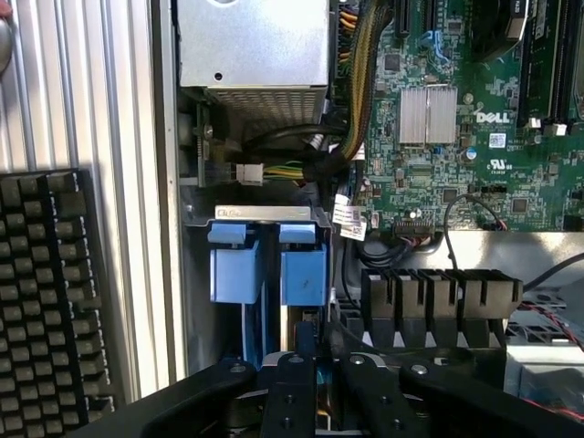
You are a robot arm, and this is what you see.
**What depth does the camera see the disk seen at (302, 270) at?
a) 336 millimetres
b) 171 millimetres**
b)

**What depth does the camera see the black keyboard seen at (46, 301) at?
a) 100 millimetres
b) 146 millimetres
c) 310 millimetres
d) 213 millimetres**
c)

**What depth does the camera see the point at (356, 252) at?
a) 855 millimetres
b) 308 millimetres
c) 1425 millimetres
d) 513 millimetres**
b)

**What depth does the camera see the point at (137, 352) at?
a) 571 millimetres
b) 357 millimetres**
b)

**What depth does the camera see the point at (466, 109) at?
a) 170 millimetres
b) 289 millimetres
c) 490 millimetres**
b)

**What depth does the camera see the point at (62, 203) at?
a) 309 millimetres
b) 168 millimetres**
a)

